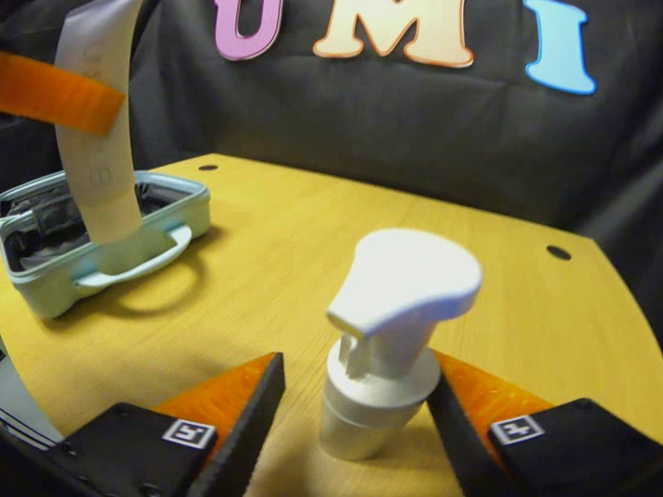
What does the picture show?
A gripper with black and orange fingers is around a white pump bottle on a yellowish wooden table, with an open light blue case to the left and colourful letters on a dark cloth behind.

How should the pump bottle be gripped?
Close the fingers gently around its body and keep it upright, without pressing down on the pump.

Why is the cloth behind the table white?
It's not white; it's black.

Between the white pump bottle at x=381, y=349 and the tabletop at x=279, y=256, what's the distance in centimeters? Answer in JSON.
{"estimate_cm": 34.2}

